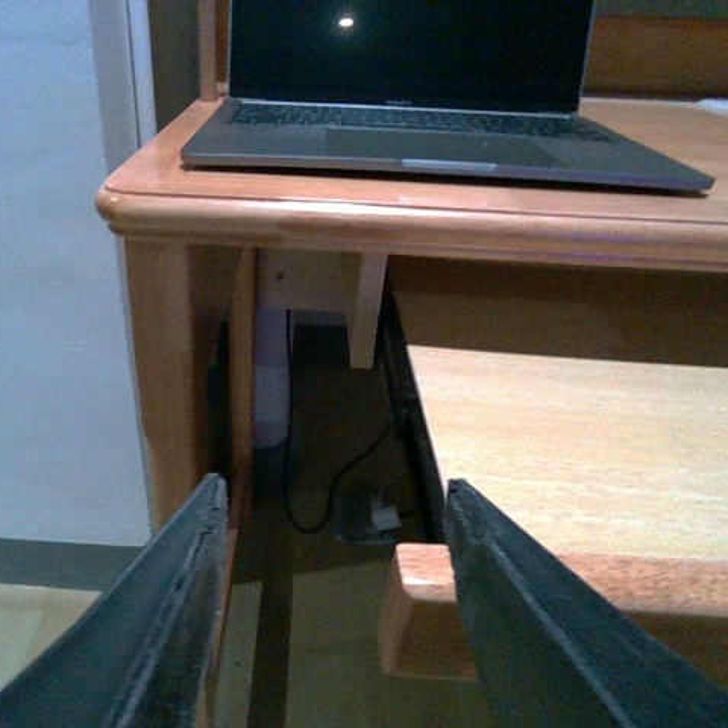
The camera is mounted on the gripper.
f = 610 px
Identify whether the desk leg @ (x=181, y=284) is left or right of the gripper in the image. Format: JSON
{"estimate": "left"}
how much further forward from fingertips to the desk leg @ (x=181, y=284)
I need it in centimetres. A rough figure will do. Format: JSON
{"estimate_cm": 24}
